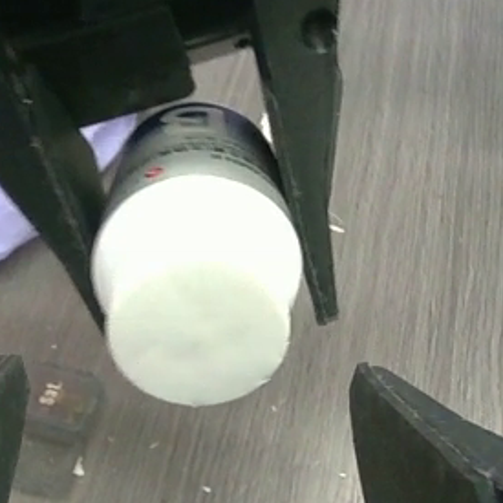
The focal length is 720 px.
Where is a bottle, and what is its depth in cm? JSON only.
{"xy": [198, 246], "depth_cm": 14.4}
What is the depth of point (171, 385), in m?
0.156
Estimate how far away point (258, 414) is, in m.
0.339
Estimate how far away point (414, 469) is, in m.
0.109
